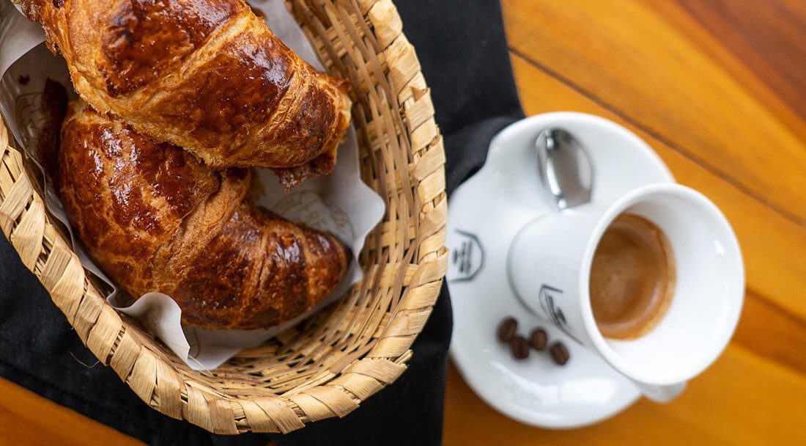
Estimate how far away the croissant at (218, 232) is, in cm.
51.7
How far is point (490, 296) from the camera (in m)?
0.582
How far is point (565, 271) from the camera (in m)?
0.558
